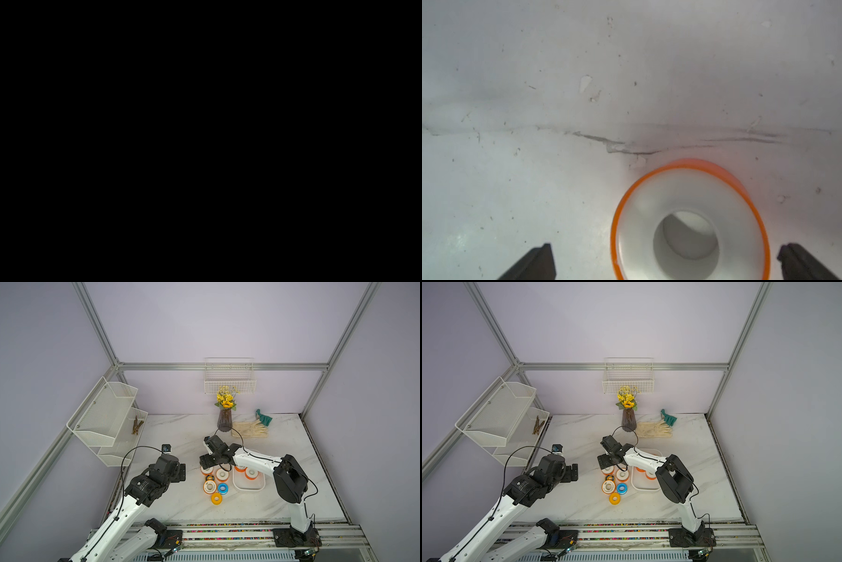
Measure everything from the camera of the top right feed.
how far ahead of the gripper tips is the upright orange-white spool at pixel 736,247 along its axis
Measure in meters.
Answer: 0.016
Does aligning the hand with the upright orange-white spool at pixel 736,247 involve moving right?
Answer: yep
